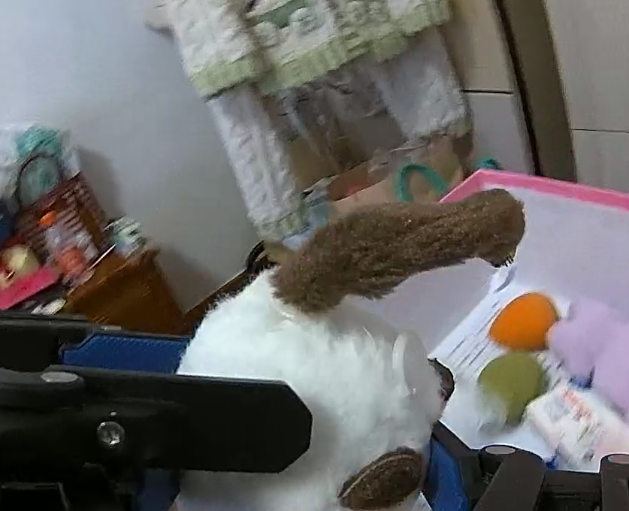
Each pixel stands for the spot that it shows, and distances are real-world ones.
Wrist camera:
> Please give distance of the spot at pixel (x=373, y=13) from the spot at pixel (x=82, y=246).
approximately 80.7 centimetres
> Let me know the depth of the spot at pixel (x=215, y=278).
approximately 173.1 centimetres
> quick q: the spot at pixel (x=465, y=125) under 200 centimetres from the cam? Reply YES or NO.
YES
